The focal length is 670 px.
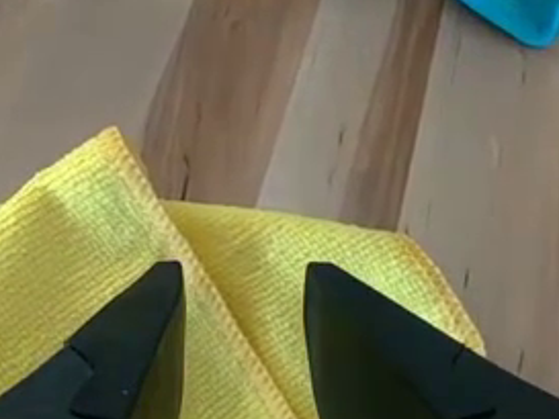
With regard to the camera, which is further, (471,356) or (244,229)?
(244,229)

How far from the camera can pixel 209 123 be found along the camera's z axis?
0.22m

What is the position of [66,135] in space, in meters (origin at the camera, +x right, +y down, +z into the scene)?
(-0.069, -0.024, 0.207)

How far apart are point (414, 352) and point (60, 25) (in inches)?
7.52

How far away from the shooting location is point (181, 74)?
0.22m

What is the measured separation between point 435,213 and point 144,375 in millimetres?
164

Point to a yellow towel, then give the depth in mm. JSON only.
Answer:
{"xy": [23, 299], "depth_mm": 150}

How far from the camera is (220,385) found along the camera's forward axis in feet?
0.55

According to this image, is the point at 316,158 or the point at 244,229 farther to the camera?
the point at 316,158

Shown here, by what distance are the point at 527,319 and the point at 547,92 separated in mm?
83

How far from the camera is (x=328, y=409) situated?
94 millimetres

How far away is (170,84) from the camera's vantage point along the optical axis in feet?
0.72

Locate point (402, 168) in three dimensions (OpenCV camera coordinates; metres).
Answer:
(0.039, -0.013, 0.222)

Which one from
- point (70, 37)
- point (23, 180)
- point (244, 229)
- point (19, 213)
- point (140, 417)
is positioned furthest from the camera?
point (70, 37)

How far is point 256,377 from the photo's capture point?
17.0 centimetres

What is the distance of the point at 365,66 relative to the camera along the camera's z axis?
235mm

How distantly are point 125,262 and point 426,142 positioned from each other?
0.374ft

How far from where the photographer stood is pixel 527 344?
205mm
